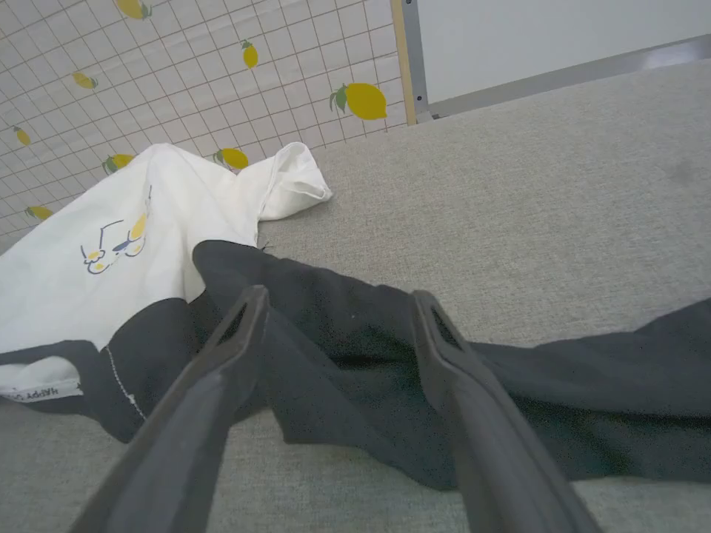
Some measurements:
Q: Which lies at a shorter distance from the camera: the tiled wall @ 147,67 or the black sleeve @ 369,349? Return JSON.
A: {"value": "black sleeve"}
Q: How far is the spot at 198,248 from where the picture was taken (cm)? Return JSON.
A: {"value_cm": 21.2}
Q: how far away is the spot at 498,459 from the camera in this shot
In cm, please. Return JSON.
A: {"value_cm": 6.2}
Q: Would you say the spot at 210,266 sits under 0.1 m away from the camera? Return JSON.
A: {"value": false}
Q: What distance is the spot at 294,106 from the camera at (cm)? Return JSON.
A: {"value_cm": 78.8}
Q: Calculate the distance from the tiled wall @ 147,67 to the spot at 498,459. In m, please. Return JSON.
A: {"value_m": 0.902}
